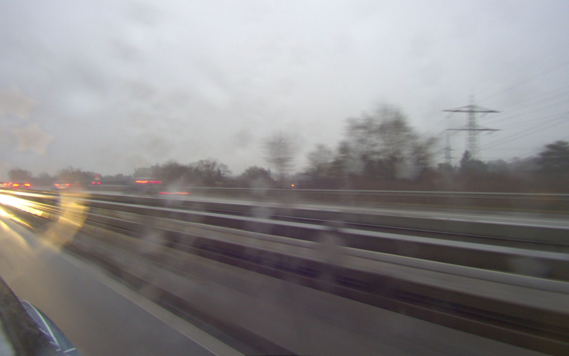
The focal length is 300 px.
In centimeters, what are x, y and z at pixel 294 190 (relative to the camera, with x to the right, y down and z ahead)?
(126, 111, 2522)

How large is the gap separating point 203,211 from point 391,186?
16531 millimetres

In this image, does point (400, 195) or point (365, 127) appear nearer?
point (400, 195)

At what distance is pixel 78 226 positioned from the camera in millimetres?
9328

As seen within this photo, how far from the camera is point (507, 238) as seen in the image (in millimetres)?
3398

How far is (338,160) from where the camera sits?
1562 inches

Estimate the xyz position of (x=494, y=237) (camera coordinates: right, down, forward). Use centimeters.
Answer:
(251, 69, 346)

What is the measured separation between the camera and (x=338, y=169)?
133ft

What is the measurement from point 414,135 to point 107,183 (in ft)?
166

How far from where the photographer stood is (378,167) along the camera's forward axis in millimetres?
42082

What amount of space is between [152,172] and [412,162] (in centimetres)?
3912

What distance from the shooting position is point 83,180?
51.2 m

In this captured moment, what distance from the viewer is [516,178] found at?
1622 cm

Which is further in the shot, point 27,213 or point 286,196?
point 286,196

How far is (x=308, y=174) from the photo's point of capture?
141 feet

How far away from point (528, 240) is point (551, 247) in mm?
193

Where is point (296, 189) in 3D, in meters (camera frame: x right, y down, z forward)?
(1.44, 1.11, 26.46)

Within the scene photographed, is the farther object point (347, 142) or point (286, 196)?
point (347, 142)

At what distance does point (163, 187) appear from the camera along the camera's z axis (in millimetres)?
25386

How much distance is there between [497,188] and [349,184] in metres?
9.21

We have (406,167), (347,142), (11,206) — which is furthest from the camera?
(347,142)

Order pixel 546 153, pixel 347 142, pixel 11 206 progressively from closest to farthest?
pixel 11 206 < pixel 347 142 < pixel 546 153

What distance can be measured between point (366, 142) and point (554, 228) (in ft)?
121
